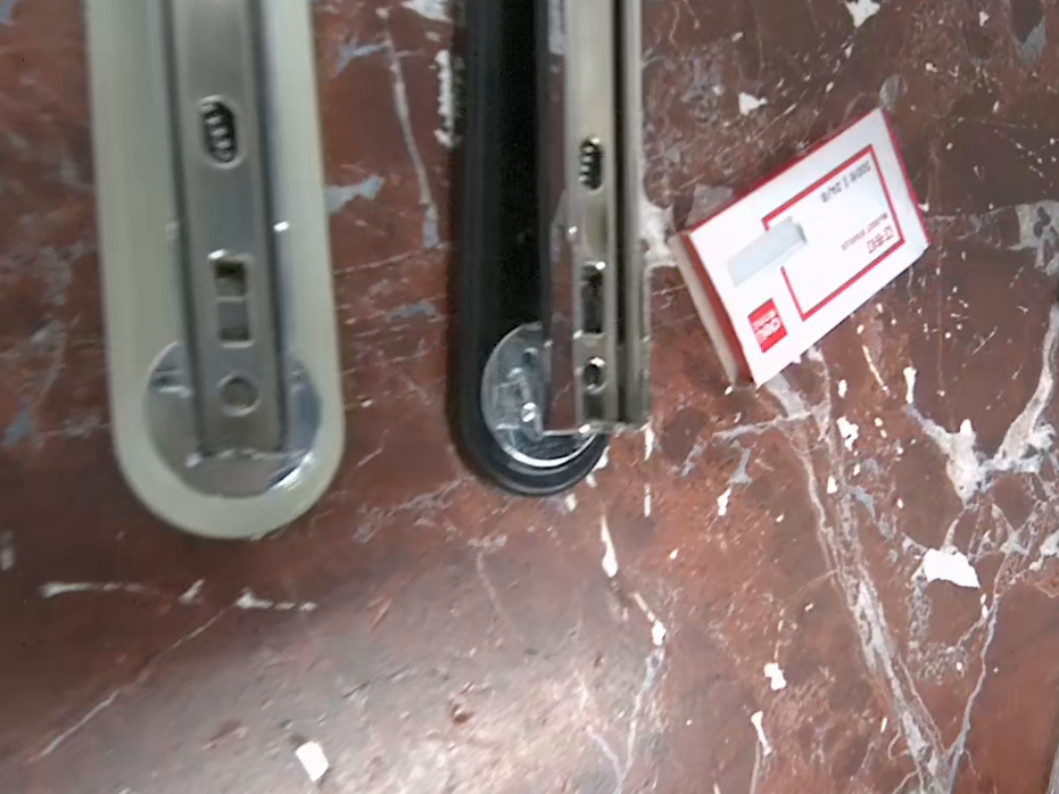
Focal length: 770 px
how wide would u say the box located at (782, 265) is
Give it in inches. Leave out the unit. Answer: 1.6
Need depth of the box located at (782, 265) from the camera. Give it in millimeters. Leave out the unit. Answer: 194
